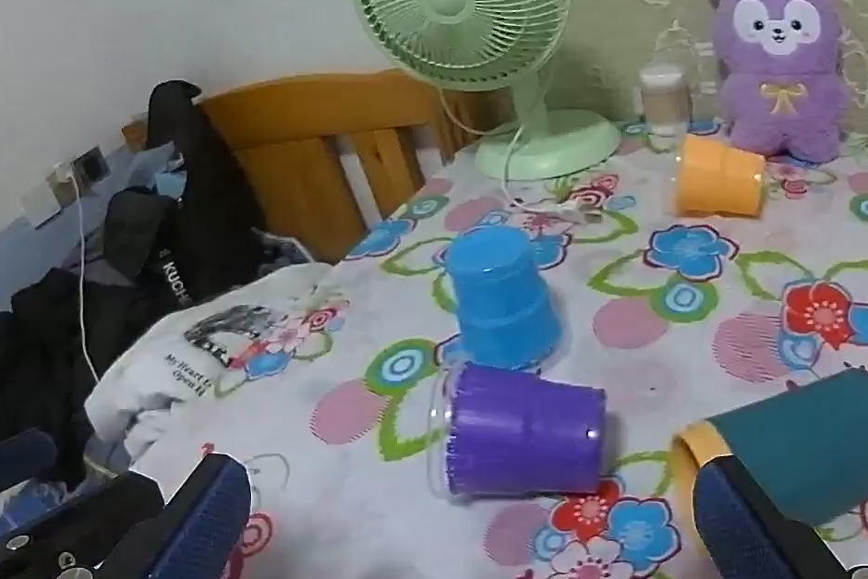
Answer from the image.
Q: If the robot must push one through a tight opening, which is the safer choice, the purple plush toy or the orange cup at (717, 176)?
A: the orange cup
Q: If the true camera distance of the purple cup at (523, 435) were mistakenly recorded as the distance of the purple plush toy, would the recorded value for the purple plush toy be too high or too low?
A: too low
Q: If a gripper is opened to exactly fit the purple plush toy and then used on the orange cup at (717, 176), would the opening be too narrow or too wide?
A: too wide
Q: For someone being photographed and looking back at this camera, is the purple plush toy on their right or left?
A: left
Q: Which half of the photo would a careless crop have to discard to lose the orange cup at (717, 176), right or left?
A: right
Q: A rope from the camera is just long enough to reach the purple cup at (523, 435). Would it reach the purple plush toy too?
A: no
